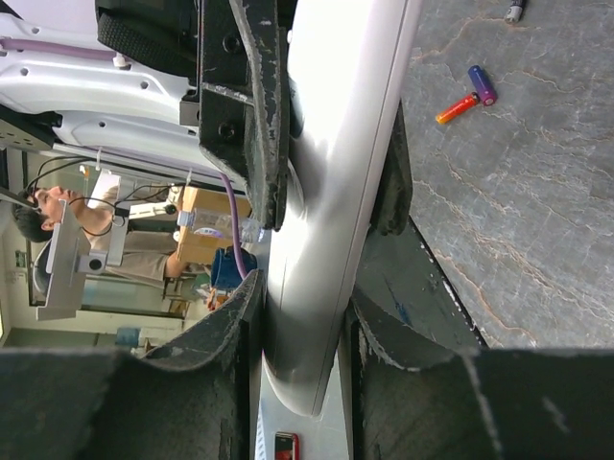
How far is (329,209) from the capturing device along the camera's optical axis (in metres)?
0.087

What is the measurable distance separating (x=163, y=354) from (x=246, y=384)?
28mm

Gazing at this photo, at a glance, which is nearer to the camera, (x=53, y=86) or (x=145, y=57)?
(x=145, y=57)

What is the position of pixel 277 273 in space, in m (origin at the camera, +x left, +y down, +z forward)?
(0.008, 0.012, 0.105)

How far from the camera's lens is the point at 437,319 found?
322mm

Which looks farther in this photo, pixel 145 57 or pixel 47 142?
pixel 47 142

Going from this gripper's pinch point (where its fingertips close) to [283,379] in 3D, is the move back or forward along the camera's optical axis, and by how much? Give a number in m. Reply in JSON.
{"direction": "back", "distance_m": 0.029}

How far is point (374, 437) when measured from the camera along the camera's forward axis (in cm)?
7.1

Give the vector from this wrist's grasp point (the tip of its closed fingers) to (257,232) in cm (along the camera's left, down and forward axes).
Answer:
(10.6, -1.4, 70.5)

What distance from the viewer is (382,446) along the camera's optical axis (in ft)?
0.235

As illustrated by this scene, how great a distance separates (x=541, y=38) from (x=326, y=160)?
0.953 feet

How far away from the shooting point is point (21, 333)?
460.4 cm

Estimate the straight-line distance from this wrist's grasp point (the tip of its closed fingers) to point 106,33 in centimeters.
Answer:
16.2

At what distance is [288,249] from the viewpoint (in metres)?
0.099

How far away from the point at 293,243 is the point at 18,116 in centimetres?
35.3

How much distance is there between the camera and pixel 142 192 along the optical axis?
0.794 m

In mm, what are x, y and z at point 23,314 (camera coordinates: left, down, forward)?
(3310, 991, 4355)

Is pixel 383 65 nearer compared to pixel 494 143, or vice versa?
pixel 383 65

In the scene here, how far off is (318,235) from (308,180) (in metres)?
0.013

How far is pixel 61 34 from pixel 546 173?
0.363 meters

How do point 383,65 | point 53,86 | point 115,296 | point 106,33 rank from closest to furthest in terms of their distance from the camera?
point 383,65
point 106,33
point 53,86
point 115,296

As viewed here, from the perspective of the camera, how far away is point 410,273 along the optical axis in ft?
1.197

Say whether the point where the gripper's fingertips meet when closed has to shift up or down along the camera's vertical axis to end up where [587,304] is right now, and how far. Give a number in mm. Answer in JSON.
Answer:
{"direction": "down", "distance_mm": 25}

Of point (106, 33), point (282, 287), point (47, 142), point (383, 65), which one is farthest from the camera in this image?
point (47, 142)

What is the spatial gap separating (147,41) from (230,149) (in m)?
0.111

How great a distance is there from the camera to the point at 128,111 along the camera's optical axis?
0.300m

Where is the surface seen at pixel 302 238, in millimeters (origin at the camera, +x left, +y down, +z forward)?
(1, 2, 94)
